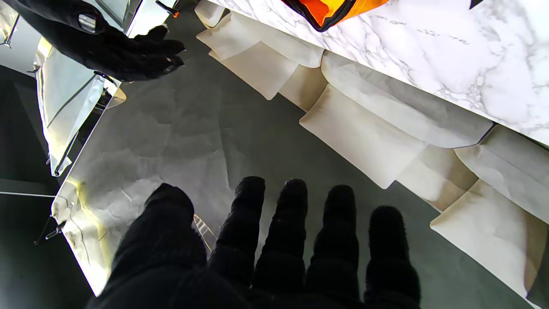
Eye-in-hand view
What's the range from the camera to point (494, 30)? Point (494, 30) sits about 8 inches away.
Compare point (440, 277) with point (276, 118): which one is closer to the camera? Point (440, 277) is closer to the camera.
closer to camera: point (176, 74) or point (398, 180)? That's point (398, 180).
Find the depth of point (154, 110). It's about 36 inches away.
